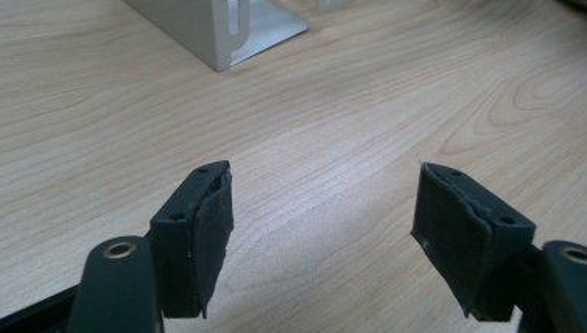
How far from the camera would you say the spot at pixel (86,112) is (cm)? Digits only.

17.1

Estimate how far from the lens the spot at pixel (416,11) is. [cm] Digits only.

28.4

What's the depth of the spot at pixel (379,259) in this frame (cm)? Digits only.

13.6

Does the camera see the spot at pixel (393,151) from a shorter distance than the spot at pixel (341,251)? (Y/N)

N

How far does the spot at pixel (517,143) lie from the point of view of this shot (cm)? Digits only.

18.9

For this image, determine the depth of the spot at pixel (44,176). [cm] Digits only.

14.4

